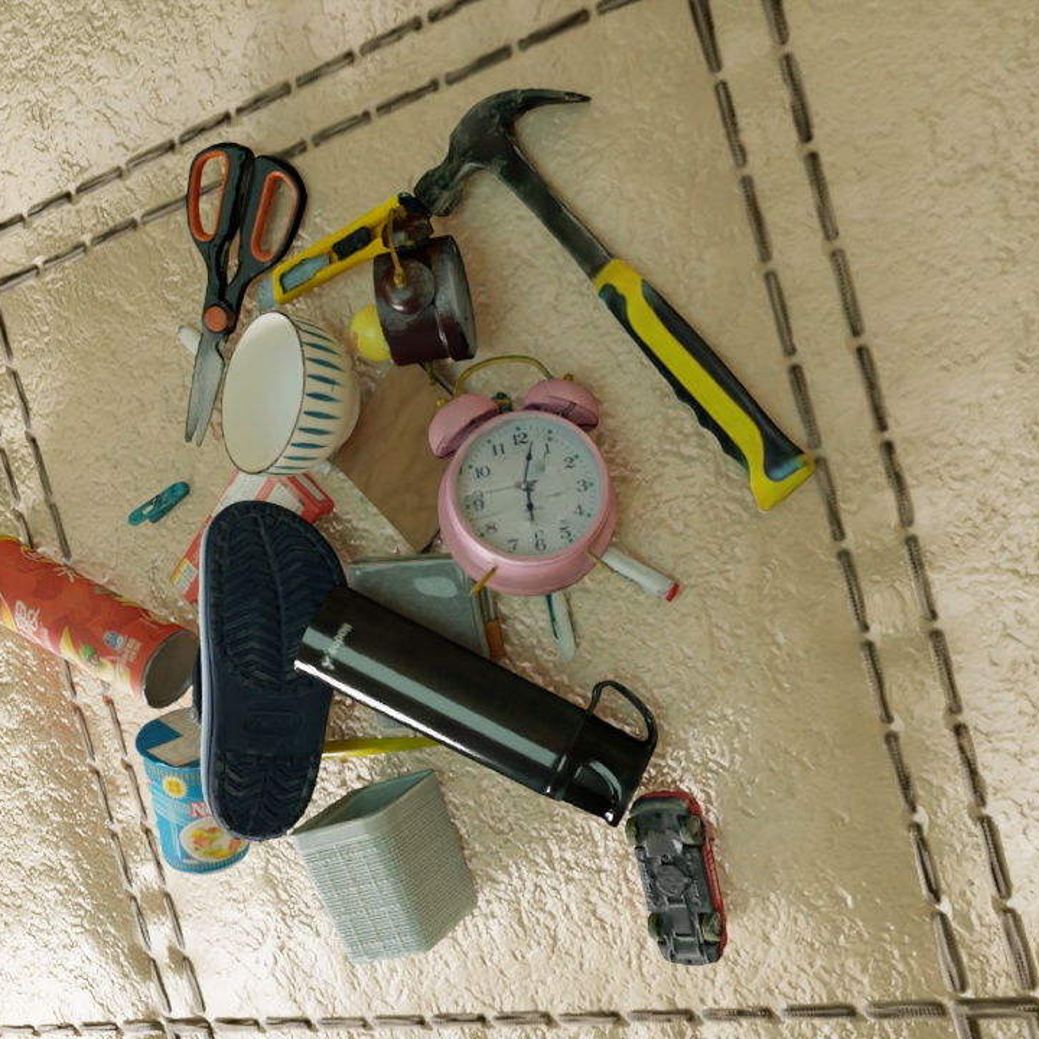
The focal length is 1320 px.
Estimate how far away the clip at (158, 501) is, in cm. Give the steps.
Endpoints: (131, 525), (189, 485)
Actual size ≈ 5.7 cm
Size in pixels = √((189 − 131)² + (525 − 485)²) = 70 px
Depth = focal length × actual size ÷ size in pixels = 1320 × 5.7 ÷ 70 = 107.5 cm
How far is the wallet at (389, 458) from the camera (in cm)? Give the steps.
Endpoints: (414, 365), (414, 551)
Actual size ≈ 13.1 cm
Size in pixels = 551 − 365 = 186 px
Depth = focal length × actual size ÷ size in pixels = 1320 × 13.1 ÷ 186 = 93.0 cm
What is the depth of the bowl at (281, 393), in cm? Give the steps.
Endpoints: (283, 312), (283, 476)
Actual size ≈ 11.6 cm
Size in pixels = 476 − 312 = 164 px
Depth = focal length × actual size ÷ size in pixels = 1320 × 11.6 ÷ 164 = 93.4 cm
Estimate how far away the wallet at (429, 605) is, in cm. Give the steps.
Endpoints: (347, 574), (494, 651)
Actual size ≈ 11.9 cm
Size in pixels = √((494 − 347)² + (651 − 574)²) = 166 px
Depth = focal length × actual size ÷ size in pixels = 1320 × 11.9 ÷ 166 = 94.6 cm
